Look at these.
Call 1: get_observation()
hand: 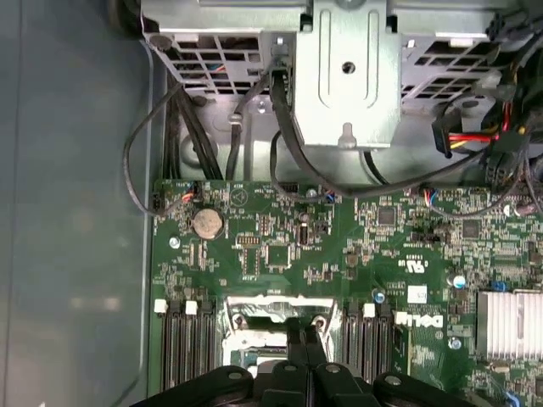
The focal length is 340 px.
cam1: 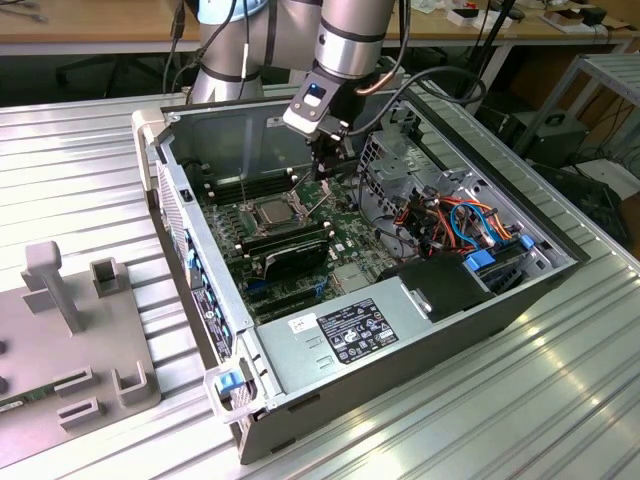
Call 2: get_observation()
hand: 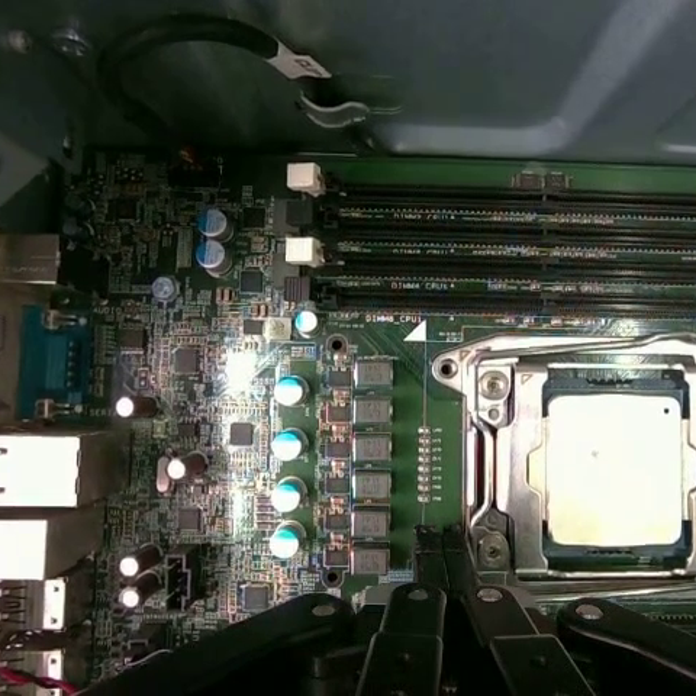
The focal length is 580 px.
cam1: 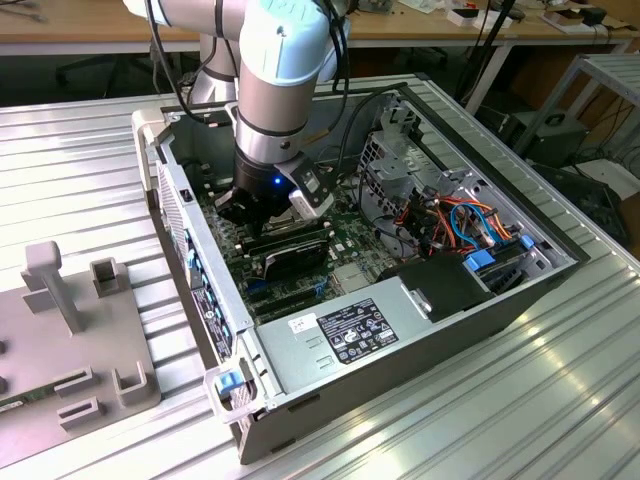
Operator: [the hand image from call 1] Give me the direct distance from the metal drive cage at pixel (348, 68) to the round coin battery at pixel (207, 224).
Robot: 13 cm.
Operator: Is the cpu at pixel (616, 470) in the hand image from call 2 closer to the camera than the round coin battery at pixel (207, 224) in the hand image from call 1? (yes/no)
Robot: Yes.
